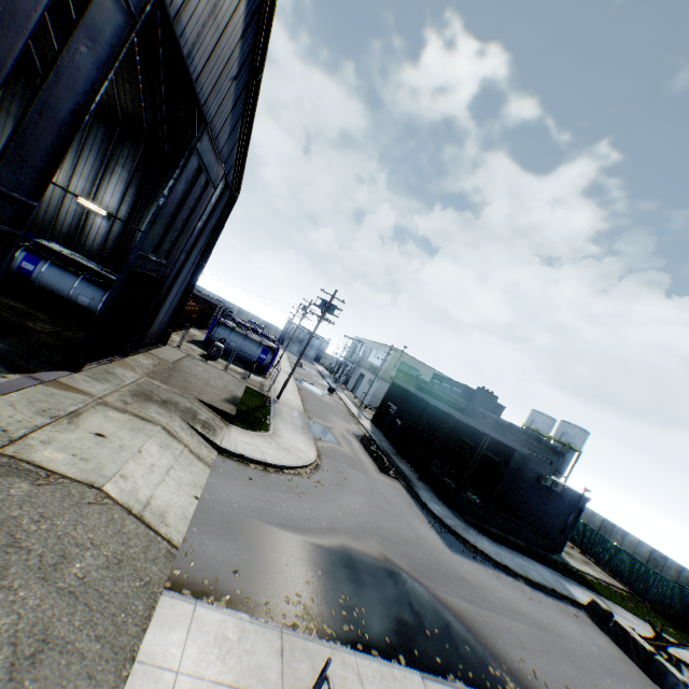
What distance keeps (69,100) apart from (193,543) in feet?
33.5

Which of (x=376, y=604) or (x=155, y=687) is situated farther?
(x=376, y=604)

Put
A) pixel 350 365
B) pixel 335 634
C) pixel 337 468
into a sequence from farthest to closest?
pixel 350 365, pixel 337 468, pixel 335 634

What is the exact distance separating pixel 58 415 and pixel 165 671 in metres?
7.44

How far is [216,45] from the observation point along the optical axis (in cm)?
1113

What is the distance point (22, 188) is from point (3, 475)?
225 inches

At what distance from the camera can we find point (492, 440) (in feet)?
90.9

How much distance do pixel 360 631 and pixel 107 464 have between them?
7749 millimetres

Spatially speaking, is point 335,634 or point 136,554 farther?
point 335,634

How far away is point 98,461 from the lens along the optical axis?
28.7 feet

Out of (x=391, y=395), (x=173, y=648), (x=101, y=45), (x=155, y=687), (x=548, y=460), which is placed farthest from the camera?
(x=391, y=395)

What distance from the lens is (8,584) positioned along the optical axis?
5.13 metres

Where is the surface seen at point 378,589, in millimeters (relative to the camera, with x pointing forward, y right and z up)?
(10891, 1072, -7743)

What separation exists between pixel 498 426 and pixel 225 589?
25.1m

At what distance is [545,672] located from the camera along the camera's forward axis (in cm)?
1124

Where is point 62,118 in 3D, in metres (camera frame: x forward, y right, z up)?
(6.90, -5.64, 4.52)

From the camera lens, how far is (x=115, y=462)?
9.06m

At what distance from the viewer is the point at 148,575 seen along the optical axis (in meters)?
7.12

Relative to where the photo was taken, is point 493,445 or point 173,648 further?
point 493,445

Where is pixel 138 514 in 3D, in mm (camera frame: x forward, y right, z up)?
(8195, -4904, -4034)

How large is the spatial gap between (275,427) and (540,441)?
63.4ft

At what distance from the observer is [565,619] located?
52.6 ft

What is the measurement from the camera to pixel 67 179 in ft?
66.3
